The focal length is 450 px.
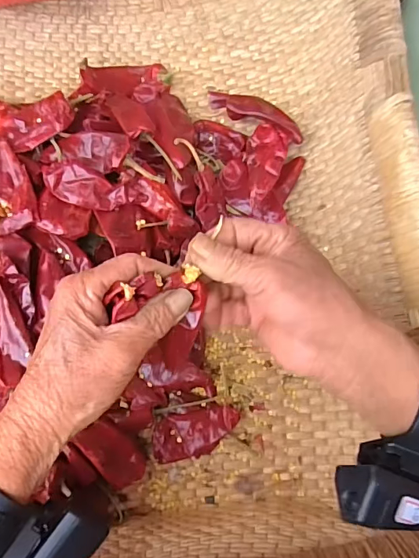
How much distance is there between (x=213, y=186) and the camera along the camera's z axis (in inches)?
14.99

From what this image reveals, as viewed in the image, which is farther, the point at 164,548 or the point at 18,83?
the point at 18,83

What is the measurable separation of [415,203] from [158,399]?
26.0 cm

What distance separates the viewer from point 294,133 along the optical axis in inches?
16.42

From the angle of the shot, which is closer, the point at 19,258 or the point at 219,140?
the point at 19,258

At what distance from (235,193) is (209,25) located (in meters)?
0.188

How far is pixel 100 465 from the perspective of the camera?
0.338 meters

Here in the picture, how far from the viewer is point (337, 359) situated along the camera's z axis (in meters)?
0.249

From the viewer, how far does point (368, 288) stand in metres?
0.383

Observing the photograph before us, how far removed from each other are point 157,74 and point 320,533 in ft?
1.375

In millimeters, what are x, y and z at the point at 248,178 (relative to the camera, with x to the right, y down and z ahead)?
(35, -91, 404)

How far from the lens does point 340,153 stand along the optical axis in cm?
42.0

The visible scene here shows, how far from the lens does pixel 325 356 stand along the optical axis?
0.821 feet

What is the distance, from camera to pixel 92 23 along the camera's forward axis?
1.456ft

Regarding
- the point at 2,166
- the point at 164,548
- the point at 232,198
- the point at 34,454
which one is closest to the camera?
the point at 34,454

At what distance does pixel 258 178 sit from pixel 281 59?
0.492ft

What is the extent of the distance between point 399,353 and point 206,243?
125 millimetres

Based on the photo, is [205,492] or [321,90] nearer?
[205,492]

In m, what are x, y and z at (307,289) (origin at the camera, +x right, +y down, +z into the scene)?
(0.053, 0.006, 0.241)

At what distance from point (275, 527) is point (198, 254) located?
0.208 metres

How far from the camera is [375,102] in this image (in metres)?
0.388

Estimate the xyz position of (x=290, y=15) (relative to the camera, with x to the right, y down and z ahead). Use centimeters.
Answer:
(8.3, -26.8, 45.4)

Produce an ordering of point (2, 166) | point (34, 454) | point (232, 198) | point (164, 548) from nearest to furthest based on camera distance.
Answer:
1. point (34, 454)
2. point (164, 548)
3. point (2, 166)
4. point (232, 198)
